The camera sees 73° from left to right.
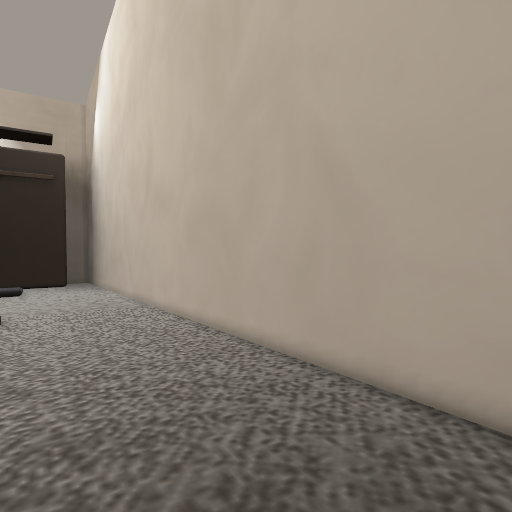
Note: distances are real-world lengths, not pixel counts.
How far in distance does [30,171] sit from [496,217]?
11.293 ft

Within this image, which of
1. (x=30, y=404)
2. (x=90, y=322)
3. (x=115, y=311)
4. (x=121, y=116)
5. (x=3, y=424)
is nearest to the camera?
(x=3, y=424)

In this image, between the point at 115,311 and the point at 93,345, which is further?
the point at 115,311

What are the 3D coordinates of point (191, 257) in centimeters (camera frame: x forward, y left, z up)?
(118.3, 22.3, -0.5)

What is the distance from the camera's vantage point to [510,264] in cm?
38.4

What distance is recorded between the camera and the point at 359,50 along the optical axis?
0.56 metres

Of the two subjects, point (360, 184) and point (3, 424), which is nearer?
point (3, 424)

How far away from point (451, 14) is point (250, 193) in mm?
514

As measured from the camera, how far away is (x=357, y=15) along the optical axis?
0.56 metres

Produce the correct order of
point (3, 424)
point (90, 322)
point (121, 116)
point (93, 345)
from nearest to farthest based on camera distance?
point (3, 424) → point (93, 345) → point (90, 322) → point (121, 116)

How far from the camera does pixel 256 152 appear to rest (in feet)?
2.70

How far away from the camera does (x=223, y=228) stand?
0.98 m

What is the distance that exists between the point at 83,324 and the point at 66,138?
3.13m

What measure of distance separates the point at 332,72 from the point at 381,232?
30.7 cm

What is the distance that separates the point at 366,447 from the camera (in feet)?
1.21

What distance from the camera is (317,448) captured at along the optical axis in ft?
1.21

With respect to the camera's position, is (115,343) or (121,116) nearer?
(115,343)

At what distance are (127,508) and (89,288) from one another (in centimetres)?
283.5

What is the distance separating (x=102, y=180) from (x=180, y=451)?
279.0 centimetres

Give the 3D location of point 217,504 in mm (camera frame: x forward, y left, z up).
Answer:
(288, 32, -209)

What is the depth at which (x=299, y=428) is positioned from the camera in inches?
16.29

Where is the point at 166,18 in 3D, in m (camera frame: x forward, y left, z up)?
(1.372, 0.359, 0.952)

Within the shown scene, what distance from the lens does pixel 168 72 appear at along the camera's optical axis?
1360 millimetres
